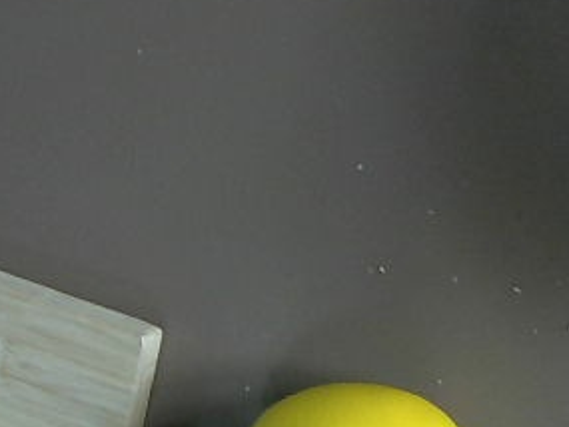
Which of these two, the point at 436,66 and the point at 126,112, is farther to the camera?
the point at 126,112

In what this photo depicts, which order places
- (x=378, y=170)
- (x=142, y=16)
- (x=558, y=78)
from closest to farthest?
(x=558, y=78), (x=378, y=170), (x=142, y=16)

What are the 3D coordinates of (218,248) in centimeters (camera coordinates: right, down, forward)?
(-2.6, 1.4, 37.5)

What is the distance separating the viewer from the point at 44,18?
387 millimetres

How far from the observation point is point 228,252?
37.3 centimetres

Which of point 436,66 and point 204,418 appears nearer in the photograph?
point 436,66

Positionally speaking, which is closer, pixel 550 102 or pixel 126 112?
pixel 550 102

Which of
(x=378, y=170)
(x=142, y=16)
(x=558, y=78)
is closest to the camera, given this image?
(x=558, y=78)

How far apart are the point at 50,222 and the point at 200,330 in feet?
0.256

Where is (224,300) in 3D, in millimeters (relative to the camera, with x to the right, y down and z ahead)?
(-23, 34, 376)

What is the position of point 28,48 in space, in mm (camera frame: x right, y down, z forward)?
(-105, -68, 392)

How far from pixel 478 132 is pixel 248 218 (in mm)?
97

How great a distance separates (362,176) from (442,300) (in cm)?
5.6

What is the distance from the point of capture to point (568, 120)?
1.059ft

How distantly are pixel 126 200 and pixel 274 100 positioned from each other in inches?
2.97

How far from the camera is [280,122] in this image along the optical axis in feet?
1.180

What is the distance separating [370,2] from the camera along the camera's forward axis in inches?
13.46

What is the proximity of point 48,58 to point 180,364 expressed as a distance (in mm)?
136

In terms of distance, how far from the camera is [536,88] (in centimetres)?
32.5

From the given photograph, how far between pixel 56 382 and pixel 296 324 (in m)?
0.100

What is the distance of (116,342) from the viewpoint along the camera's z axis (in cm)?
37.9

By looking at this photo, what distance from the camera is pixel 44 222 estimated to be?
0.399m

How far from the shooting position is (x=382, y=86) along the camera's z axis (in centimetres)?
34.4
